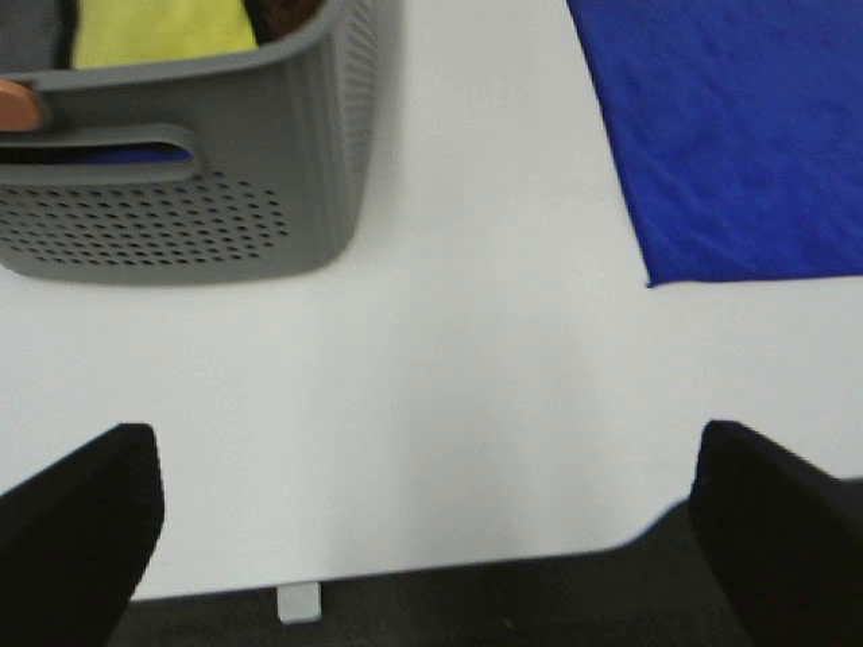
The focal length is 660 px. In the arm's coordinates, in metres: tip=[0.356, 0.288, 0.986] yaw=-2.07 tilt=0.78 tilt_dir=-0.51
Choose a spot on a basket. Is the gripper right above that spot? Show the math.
Basket: at (204, 202)
Where the gripper would land: (414, 548)
Error right in the image ≈ -0.111 m
Error up in the image ≈ 0.162 m
Image right, in the arm's axes = (cos(yaw), sin(yaw)) = (cos(-2.07), sin(-2.07)) = (-0.479, -0.878)
Image up, in the arm's axes = (-sin(yaw), cos(yaw)) = (0.878, -0.479)
Move = error right · image right + error up · image up = -0.111 · (-0.479, -0.878) + 0.162 · (0.878, -0.479) = (0.195, 0.020) m
Target = tip + move = (0.356, 0.288) + (0.195, 0.020) = (0.551, 0.308) m
Distance to move = √(0.195² + 0.020²) = 0.196 m
Lined up (within 0.02 m)? 0.196 ≥ 0.02, so no
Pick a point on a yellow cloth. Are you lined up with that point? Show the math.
Yellow cloth: at (163, 30)
Where the gripper would land: (414, 548)
Error right in the image ≈ -0.156 m
Error up in the image ≈ 0.290 m
Image right, in the arm's axes = (cos(yaw), sin(yaw)) = (cos(-2.07), sin(-2.07)) = (-0.479, -0.878)
Image up, in the arm's axes = (-sin(yaw), cos(yaw)) = (0.878, -0.479)
Move = error right · image right + error up · image up = -0.156 · (-0.479, -0.878) + 0.290 · (0.878, -0.479) = (0.329, -0.002) m
Target = tip + move = (0.356, 0.288) + (0.329, -0.002) = (0.685, 0.286) m
Distance to move = √(0.329² + (-0.002)²) = 0.329 m
Lined up (within 0.02 m)? 0.329 ≥ 0.02, so no
